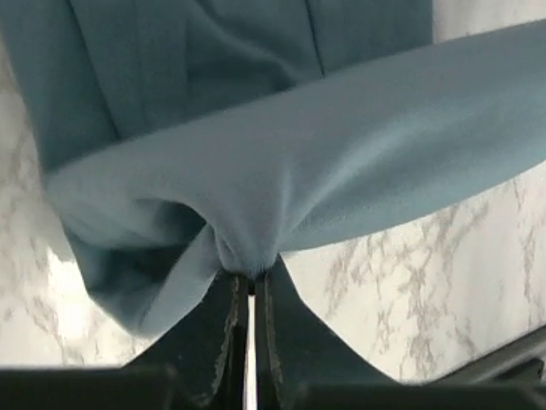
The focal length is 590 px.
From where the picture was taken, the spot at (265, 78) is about 12.8 in away.
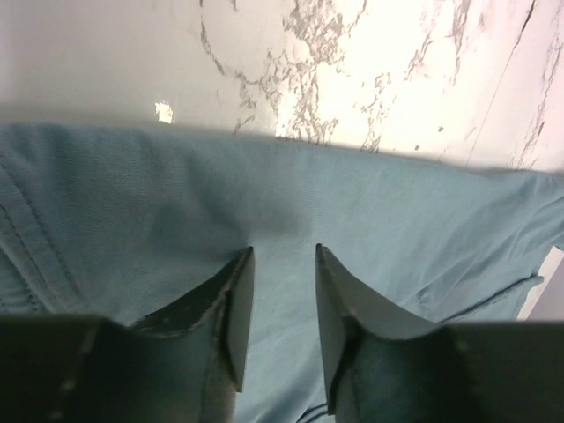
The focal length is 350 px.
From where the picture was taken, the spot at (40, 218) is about 4.0 in away.
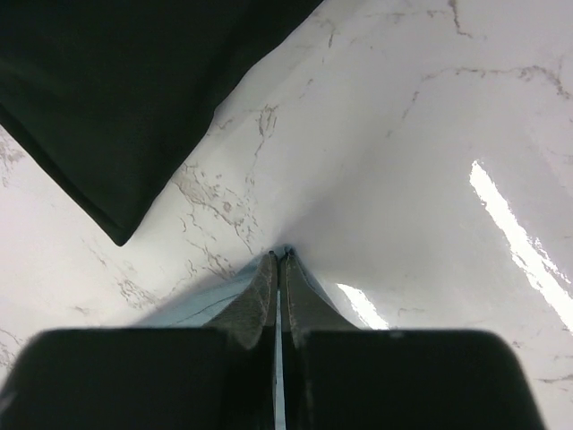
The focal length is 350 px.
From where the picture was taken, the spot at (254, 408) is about 2.3 in away.
